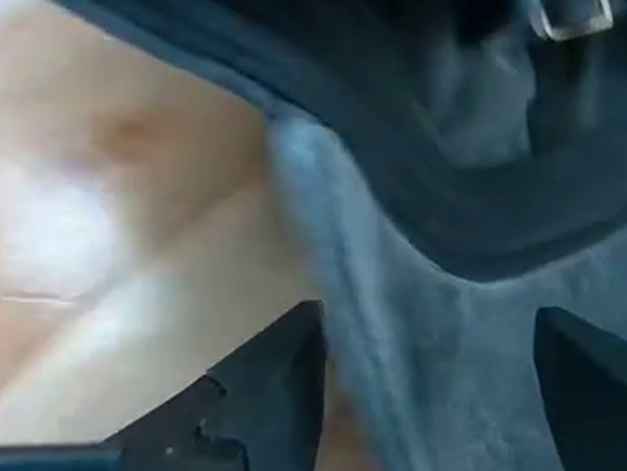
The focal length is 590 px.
The distance between the lens and the spot at pixel (4, 42) is 9 cm.
Along the camera's viewing axis, the spot at pixel (231, 200) is 10 cm out.
The spot at pixel (253, 359) lies at roughly 8 cm from the camera.
